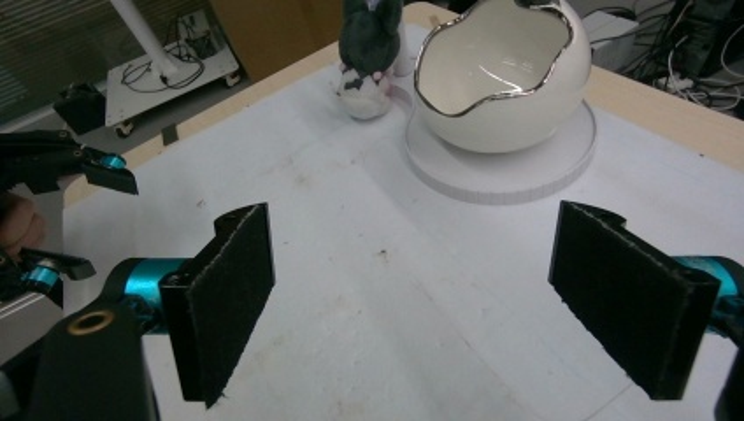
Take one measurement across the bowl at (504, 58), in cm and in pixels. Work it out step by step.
Real size ≈ 13.1 cm
Opposite edges: (414, 76), (586, 76)
Apparent size = 586 - 414 = 172 px
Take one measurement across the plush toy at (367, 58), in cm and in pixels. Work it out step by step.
Real size ≈ 5.2 cm
Opposite edges: (342, 57), (394, 60)
Apparent size = √((394 - 342)² + (60 - 57)²) = 52 px
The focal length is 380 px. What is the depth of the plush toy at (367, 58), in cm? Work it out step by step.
Depth = focal length × real size / apparent size = 380 × 5.2 / 52 = 38.0 cm
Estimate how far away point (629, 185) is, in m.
0.29
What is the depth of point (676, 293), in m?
0.07
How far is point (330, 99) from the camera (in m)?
0.46
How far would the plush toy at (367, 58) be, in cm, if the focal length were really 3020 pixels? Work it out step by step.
Depth = focal length × real size / apparent size = 3020 × 5.2 / 52 = 302.0 cm
